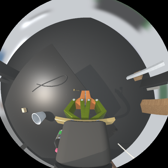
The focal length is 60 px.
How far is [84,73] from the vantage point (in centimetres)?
126.3

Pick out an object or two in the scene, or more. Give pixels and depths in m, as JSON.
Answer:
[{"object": "bolt", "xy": [75, 90], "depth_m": 0.296}, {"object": "cup", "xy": [36, 119], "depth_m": 0.195}]

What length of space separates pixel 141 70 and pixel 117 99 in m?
1.017

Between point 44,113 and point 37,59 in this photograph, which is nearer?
point 44,113

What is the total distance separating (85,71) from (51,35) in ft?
7.390

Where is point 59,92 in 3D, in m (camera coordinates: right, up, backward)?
(-0.136, -0.049, -0.289)

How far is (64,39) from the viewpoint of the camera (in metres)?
1.403

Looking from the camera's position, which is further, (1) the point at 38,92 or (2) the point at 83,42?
(2) the point at 83,42

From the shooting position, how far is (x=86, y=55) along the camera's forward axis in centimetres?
136.0

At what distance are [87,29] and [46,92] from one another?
2.855m

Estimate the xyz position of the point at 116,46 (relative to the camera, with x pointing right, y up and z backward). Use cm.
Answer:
(133.7, 155.9, -165.1)

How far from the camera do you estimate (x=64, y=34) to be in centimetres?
146.5

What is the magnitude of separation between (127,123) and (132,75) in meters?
1.627

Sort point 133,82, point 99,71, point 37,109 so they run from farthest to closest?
point 133,82 → point 99,71 → point 37,109

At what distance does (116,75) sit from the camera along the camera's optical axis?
1.367 meters

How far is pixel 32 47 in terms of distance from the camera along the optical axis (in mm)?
1233

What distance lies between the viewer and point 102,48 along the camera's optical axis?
4.883 feet

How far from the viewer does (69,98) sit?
11.44 inches
